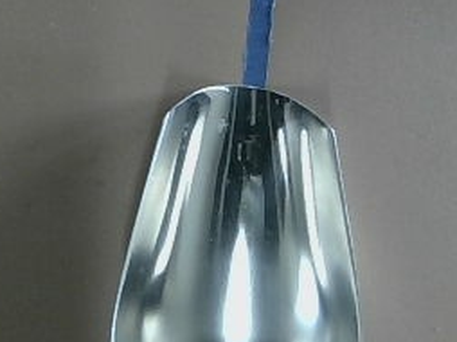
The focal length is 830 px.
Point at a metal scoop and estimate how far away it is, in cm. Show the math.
Pixel: (236, 312)
Opposite edges: (119, 293), (355, 293)
Size in pixels = 355 - 119 = 236 px
True size ~ 9.5 cm
Depth = focal length * true size / size in pixels = 830 * 9.5 / 236 = 33.4 cm
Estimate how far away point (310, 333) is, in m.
0.335
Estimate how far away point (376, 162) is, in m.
0.358
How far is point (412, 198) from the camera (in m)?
0.357
